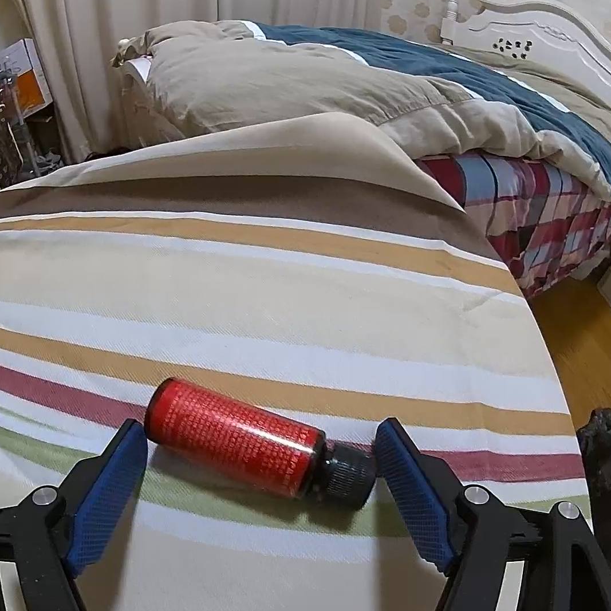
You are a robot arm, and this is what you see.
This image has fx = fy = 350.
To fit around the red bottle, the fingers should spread 2.2 cm.
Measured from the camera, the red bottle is 9.3 cm away.
